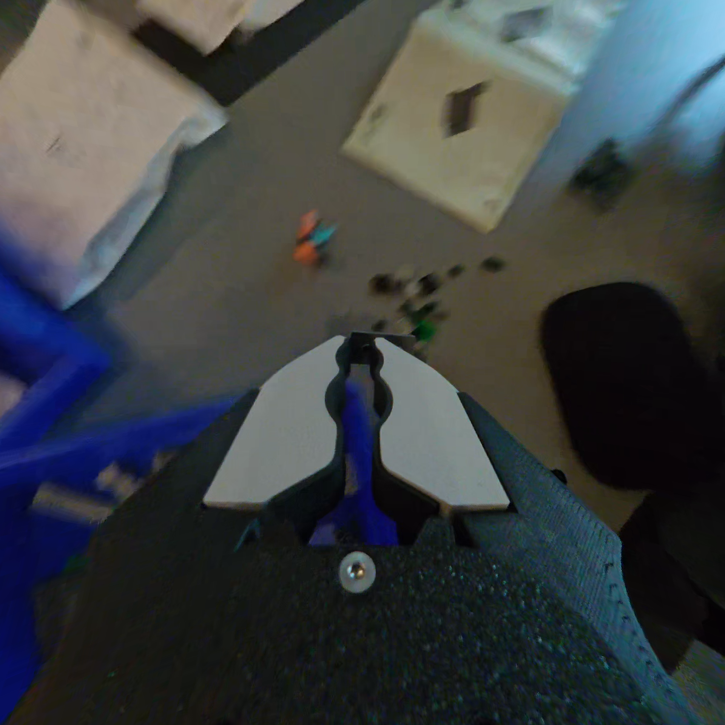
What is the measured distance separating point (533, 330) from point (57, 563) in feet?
1.51

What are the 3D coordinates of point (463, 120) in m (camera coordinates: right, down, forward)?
(0.104, -0.250, 0.314)

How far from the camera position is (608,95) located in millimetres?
338

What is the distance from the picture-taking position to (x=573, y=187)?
320mm

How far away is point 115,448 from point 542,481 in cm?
28.2

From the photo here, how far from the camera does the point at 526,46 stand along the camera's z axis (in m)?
0.34

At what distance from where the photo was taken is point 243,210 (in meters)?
0.30

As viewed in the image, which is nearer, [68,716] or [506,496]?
[68,716]

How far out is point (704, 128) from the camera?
33.7cm

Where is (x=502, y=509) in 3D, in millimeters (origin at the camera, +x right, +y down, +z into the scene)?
(29, 31, 63)

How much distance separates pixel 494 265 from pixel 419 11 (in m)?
0.31

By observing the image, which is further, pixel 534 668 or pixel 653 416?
pixel 653 416

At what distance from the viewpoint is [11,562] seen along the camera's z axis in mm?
231

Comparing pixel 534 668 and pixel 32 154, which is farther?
pixel 32 154

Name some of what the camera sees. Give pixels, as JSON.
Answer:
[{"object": "small thin dark lego plate", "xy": [388, 334]}]

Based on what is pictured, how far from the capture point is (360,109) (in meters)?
0.32

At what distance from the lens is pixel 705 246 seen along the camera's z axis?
12.45 inches

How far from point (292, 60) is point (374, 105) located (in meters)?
0.11
